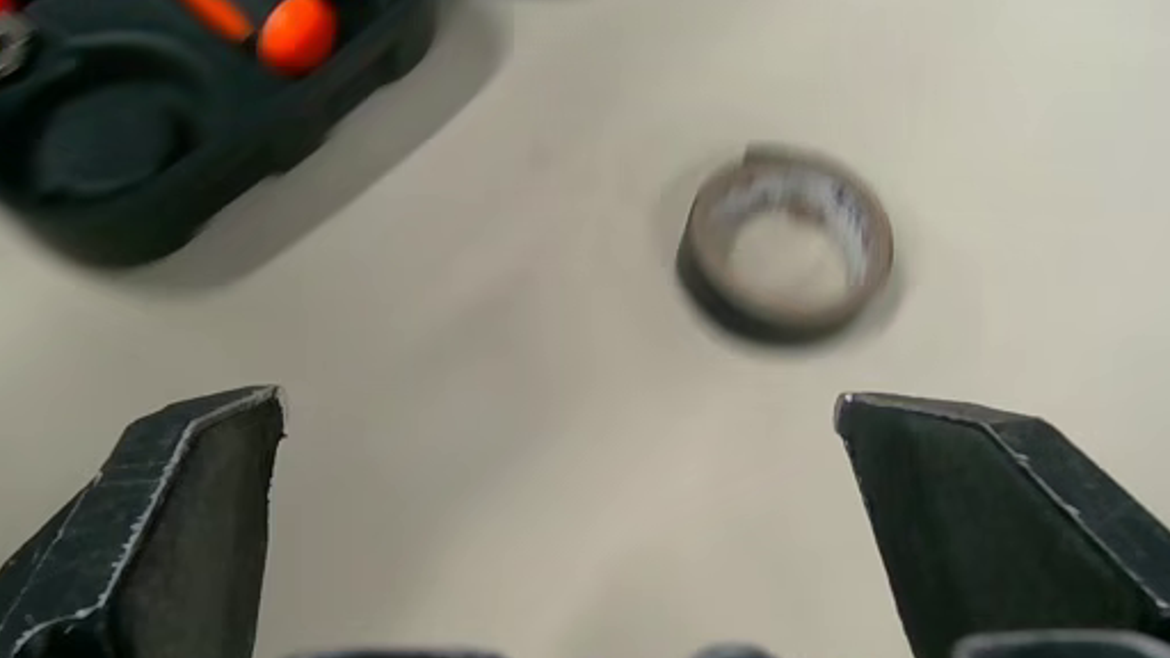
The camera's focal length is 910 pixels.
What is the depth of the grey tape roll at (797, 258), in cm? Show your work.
Physical size ≈ 5.1 cm
Edge pixels: (715, 176), (854, 315)
Size in pixels = √((854 − 715)² + (315 − 176)²) = 197 px
Depth = focal length × physical size ÷ size in pixels = 910 × 5.1 ÷ 197 = 23.6 cm
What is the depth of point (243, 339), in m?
0.218
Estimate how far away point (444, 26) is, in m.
0.270
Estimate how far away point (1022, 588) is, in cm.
7.2
